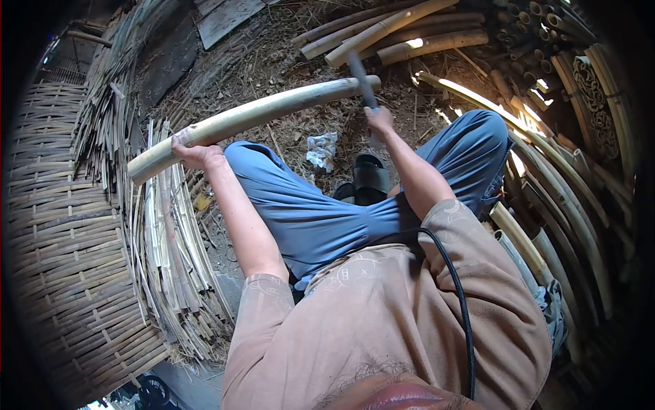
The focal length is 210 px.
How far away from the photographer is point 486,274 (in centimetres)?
16.0

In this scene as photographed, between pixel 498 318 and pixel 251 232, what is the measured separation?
41.8 cm

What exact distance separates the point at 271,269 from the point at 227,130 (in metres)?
0.325

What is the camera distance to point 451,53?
691 millimetres

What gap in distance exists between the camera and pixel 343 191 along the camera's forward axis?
73.9cm

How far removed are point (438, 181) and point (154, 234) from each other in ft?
4.096

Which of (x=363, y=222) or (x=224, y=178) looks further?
(x=363, y=222)

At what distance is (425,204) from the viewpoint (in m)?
0.360

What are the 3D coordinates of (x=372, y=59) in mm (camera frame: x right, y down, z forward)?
(195, -657, 740)

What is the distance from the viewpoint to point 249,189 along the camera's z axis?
45.3cm

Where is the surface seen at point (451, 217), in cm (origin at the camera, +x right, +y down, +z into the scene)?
(18.5, 1.3, 27.8)

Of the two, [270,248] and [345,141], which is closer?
[270,248]

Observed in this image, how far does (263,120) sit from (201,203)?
2.429ft

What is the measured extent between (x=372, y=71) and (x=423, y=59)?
0.273m

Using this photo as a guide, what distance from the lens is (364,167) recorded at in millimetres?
715

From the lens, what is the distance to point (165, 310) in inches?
33.79

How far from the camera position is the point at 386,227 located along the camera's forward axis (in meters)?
0.458

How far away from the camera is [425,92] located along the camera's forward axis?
0.711 m

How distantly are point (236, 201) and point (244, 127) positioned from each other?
0.608ft

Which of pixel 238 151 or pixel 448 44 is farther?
pixel 448 44

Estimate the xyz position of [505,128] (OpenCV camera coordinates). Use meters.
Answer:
(0.430, -0.197, 0.347)
